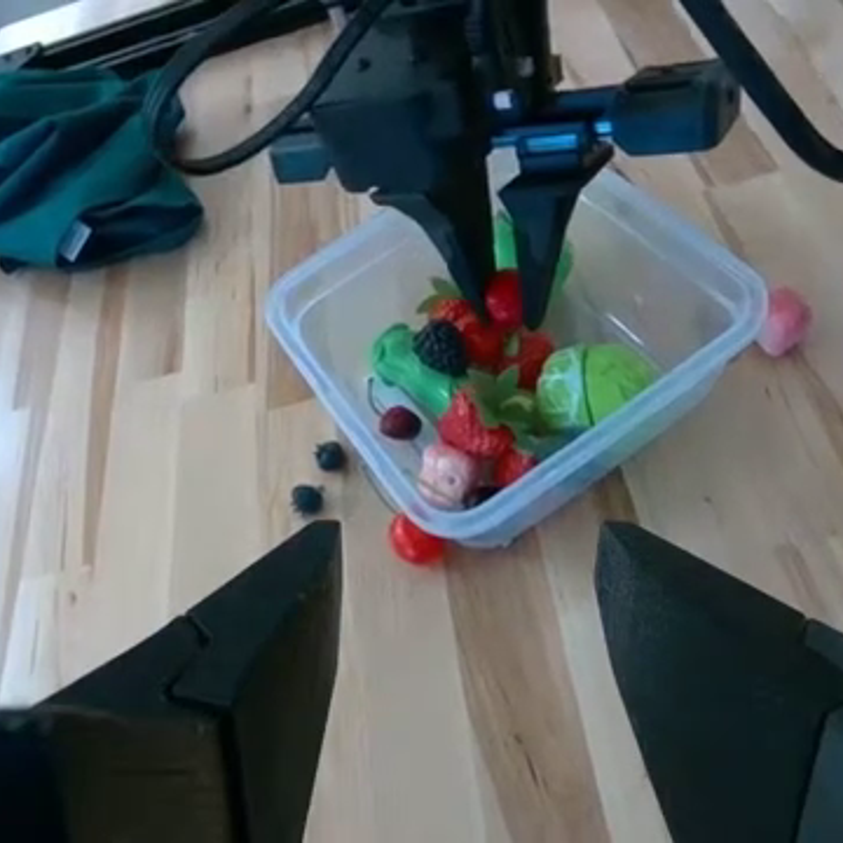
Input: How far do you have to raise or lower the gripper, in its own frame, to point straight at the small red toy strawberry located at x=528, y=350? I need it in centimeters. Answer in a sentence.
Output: The up/down move of the end effector in its own frame that lines it up with the small red toy strawberry located at x=528, y=350 is 3.0 centimetres down.
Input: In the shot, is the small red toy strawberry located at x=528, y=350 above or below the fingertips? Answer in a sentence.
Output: In the shot, the small red toy strawberry located at x=528, y=350 is above the fingertips.
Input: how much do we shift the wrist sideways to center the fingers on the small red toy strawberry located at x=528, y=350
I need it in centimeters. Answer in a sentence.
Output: Measured left/right from the fingertips, the small red toy strawberry located at x=528, y=350 sits 4.1 centimetres to the right.
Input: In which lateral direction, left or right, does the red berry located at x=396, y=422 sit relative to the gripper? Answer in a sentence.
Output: Horizontally, the red berry located at x=396, y=422 is offset from the gripper to the left.
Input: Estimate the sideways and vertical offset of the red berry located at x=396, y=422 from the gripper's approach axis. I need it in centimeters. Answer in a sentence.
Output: To center the red berry located at x=396, y=422 on the tool axis, the gripper moves 2.0 centimetres to the left and 6.5 centimetres down.
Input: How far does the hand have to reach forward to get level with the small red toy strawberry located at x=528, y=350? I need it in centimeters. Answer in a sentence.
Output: The axial distance from the jaws to the small red toy strawberry located at x=528, y=350 is 24.5 centimetres.
